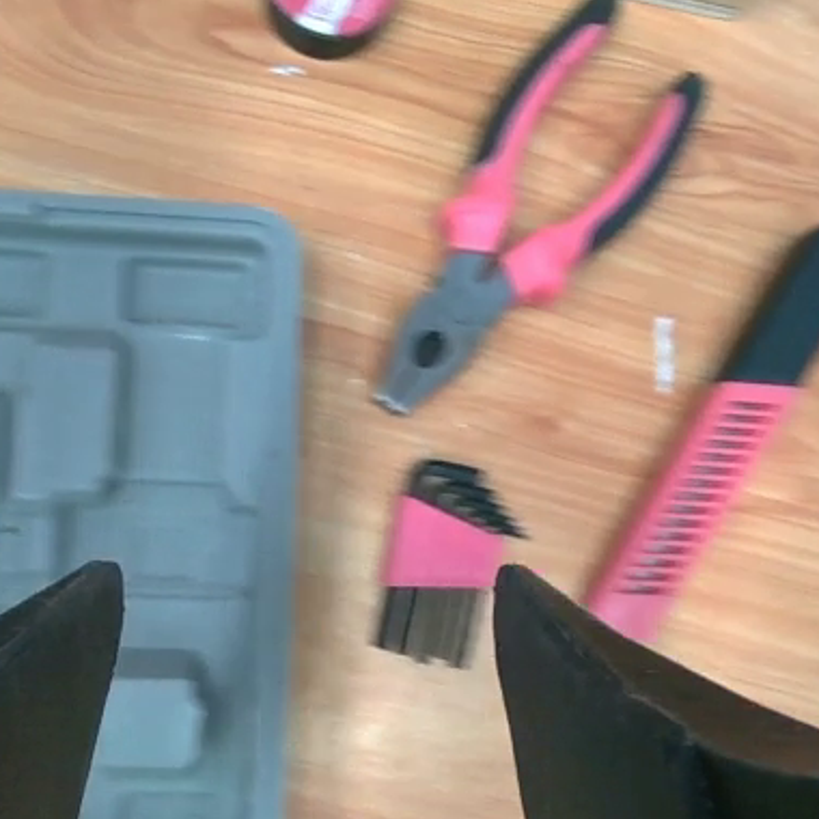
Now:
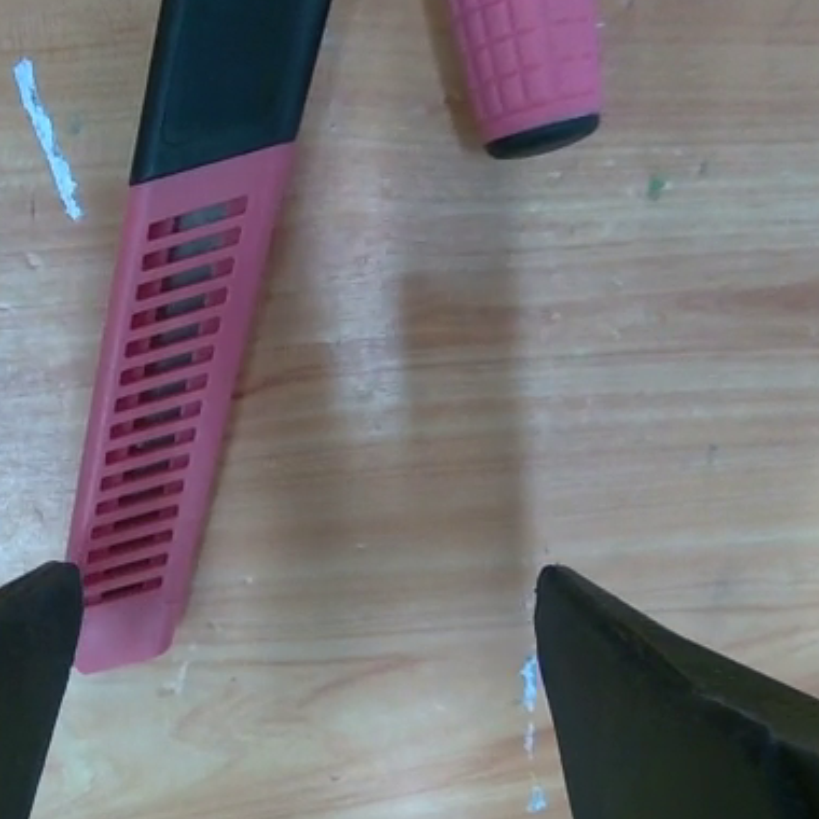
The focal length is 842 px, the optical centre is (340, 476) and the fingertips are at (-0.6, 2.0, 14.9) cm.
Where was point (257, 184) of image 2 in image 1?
[782, 401]
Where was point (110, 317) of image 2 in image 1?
[672, 445]
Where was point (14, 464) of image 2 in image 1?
[583, 504]
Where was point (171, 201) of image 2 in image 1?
[743, 394]
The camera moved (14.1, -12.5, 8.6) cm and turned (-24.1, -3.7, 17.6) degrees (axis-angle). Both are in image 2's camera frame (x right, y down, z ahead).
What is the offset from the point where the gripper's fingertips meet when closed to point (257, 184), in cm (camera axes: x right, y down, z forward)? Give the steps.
Same point in image 1: (782, 401)
Lens distortion: small
Corrected for the turn = (782, 401) rotated by (24.1, 3.7, -17.6) degrees = (829, -184)
Shift in x = 829 - 257 = 572 px
Pixels from centre = 829 - 340 = 489 px
Depth = (focal length × move right - pixels from centre × move ahead) / shift = (842 × 14.1 - 489 × 8.6) / 572 = (11872.2 - 4205.4) / 572 = 7666.8 / 572 = 13.4 cm
Right of the camera = (x - centre x) × depth / focal length = (257 - 340) × 13.4 / 842 = -1.3 cm
Down from the camera = (y - centre y) × depth / focal length = (184 - 476) × 13.4 / 842 = -4.6 cm
Offset = (right, down, depth) - fingertips = (-1.3, -4.6, 13.4) - (-0.6, 2.0, 14.9) = (-0.7, -6.6, -1.5) cm
Between the fingers? no
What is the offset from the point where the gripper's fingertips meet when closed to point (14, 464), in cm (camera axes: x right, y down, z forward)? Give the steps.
Same point in image 1: (583, 504)
Lens distortion: small
Corrected for the turn = (583, 504) rotated by (24.1, 3.7, -17.6) degrees = (609, 37)
Shift in x = 609 - 14 = 595 px
Pixels from centre = 609 - 340 = 269 px
Depth = (focal length × move right - pixels from centre × move ahead) / shift = (842 × 14.1 - 269 × 8.6) / 595 = (11872.2 - 2313.4) / 595 = 9558.8 / 595 = 16.1 cm
Right of the camera = (x - centre x) × depth / focal length = (14 - 340) × 16.1 / 842 = -6.2 cm
Down from the camera = (y - centre y) × depth / focal length = (464 - 476) × 16.1 / 842 = -0.2 cm
Offset = (right, down, depth) - fingertips = (-6.2, -0.2, 16.1) - (-0.6, 2.0, 14.9) = (-5.6, -2.2, 1.2) cm
Between the fingers? no
